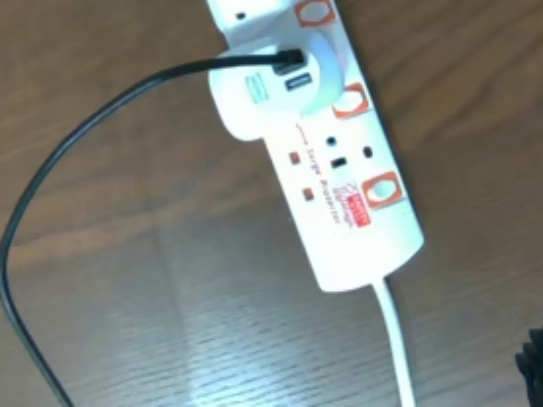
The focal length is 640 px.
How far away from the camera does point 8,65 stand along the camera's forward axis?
398 mm

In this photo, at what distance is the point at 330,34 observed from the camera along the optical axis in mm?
364

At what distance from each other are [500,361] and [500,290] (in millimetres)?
43

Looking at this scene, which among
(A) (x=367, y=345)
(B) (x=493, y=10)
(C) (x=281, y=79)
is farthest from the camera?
(A) (x=367, y=345)

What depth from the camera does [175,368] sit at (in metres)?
0.417

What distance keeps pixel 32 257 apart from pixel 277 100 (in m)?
0.201

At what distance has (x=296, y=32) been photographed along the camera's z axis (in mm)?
358

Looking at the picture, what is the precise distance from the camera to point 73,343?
1.377 feet

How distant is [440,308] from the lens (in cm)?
40.4

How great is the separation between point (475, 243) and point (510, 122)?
74mm

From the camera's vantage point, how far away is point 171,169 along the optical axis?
40.1cm

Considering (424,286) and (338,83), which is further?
(424,286)

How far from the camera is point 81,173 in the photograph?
405 millimetres

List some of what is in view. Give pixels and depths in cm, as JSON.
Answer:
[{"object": "socket", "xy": [324, 137], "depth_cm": 36.8}, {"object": "charger", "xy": [4, 269], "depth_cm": 41.4}]

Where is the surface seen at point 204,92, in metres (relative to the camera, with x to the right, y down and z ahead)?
(-0.042, -0.070, 0.394)

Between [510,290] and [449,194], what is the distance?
0.219 ft

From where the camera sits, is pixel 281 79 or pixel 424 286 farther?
pixel 424 286

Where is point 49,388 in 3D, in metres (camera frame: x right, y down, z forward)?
(-0.150, 0.125, 0.425)
